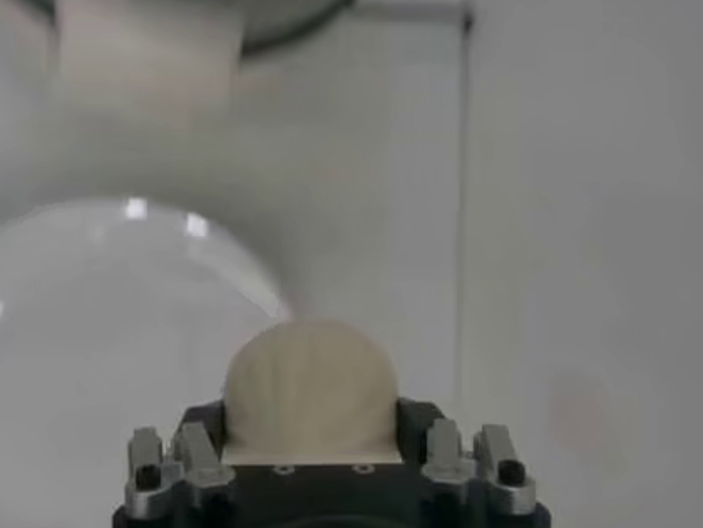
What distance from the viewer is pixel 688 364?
37.4 cm

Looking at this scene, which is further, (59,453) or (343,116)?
(343,116)

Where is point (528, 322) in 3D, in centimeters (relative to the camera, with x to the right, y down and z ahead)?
(15.0, 5.1, 49.2)

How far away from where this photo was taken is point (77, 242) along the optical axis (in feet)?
1.283

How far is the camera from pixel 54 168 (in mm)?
399

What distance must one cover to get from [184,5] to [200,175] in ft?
0.698

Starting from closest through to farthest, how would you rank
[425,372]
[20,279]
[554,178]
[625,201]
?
[20,279], [625,201], [554,178], [425,372]

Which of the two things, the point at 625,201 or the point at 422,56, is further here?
the point at 422,56

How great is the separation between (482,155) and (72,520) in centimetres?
48.9

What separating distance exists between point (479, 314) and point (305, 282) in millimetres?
187

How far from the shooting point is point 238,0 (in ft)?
0.855

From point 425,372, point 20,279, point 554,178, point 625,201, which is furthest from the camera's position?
point 425,372

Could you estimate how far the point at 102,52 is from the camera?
0.781ft

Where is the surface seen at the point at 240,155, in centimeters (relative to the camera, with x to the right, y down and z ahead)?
(-9.5, -9.3, 46.7)

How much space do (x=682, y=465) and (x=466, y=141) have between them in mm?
335

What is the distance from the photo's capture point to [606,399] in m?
0.421

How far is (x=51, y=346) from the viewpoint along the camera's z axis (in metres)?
0.386

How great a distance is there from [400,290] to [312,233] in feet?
0.342

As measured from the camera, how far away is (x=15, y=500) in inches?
14.54

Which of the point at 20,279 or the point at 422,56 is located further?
the point at 422,56

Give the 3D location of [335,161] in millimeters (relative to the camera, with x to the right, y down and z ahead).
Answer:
(-16, -92, 507)

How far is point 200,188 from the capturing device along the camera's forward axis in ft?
1.474

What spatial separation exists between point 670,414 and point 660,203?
140mm
